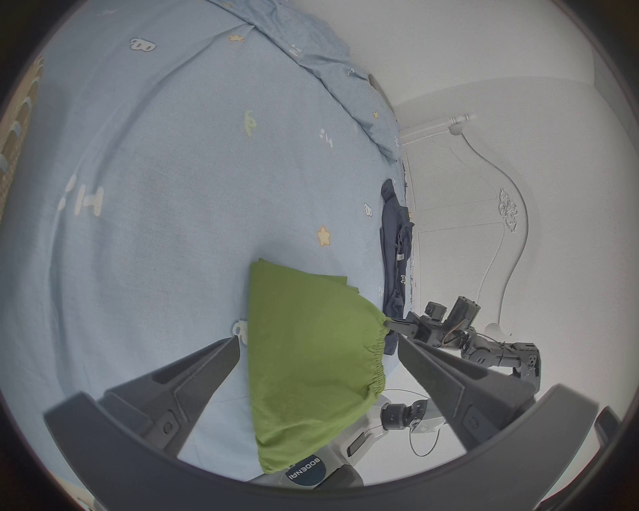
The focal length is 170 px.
Query: Is the separation between the spot at pixel [352, 114] and the camera under 21 cm?
Result: No
Query: Does the gap between the lens and the spot at pixel [470, 321] exceed 13 cm?
Result: Yes
Query: Tell me the distance from the viewpoint to the spot at pixel [257, 159].
Result: That's 22.1 cm.
